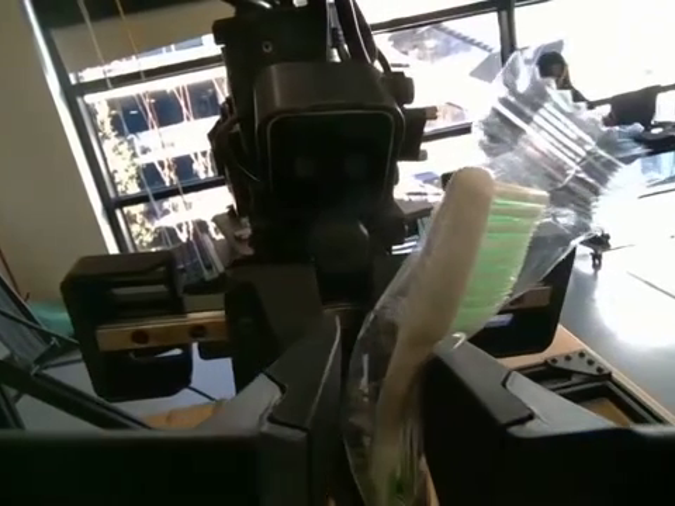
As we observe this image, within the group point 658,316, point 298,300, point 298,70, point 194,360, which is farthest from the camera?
point 658,316

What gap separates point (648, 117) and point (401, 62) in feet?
5.553

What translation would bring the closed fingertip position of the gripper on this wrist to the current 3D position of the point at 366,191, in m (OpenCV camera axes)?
(0.001, -0.042, 0.069)

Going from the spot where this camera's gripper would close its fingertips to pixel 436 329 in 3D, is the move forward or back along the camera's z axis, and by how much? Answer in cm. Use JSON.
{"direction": "back", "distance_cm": 2.4}

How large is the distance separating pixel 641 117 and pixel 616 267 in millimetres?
889

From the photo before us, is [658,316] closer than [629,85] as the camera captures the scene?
Yes

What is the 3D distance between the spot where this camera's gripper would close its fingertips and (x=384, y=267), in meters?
0.055

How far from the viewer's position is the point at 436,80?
11.052 ft

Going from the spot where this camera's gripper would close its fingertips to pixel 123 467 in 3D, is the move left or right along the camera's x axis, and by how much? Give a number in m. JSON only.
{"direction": "left", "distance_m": 0.026}

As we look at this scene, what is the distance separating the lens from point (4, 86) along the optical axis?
9.577ft

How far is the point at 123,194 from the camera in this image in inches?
134.22

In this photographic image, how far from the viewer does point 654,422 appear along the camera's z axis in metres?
0.500

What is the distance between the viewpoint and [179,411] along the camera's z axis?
2.368 feet

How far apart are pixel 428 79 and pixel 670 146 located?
175.2 centimetres

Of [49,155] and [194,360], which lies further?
[49,155]

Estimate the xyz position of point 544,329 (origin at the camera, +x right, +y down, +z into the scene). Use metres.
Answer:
(0.087, 0.032, 0.190)

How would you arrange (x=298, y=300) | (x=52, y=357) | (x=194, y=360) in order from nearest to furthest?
(x=298, y=300) < (x=194, y=360) < (x=52, y=357)

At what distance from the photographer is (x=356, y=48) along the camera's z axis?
202mm

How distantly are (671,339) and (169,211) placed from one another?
321.4 cm

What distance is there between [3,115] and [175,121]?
42.57 inches

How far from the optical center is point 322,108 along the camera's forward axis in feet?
0.502

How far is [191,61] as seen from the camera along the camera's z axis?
10.454ft

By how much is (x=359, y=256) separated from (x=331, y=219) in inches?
0.74

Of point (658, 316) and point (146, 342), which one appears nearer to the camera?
point (146, 342)

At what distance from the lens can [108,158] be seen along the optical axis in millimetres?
3328

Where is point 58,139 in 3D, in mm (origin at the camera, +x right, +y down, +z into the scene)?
(-1905, -773, 3063)

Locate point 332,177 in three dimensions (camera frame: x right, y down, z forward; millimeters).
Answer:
(-2, -28, 172)
